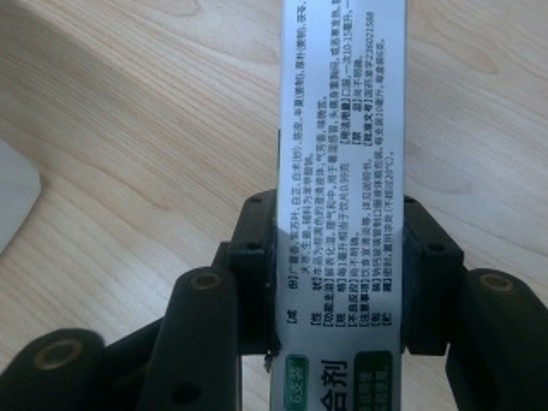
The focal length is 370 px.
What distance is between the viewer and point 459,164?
18.2 cm

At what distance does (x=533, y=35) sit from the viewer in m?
0.183

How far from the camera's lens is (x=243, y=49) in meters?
0.192

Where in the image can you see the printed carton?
(340, 128)

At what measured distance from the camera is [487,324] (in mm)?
59

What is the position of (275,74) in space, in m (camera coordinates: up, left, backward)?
(0.066, -0.001, -0.190)

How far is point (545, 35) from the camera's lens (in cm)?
18.3

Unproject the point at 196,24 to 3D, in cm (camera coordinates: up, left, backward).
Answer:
(9.4, 4.0, -19.5)

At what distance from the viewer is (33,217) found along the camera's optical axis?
0.194 metres

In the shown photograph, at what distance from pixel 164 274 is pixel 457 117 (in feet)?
0.546

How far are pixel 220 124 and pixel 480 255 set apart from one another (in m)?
0.144

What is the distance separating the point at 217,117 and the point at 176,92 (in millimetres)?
25

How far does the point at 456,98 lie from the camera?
0.184 metres

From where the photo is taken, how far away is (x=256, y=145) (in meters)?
0.188

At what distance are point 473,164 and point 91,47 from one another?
8.05 inches
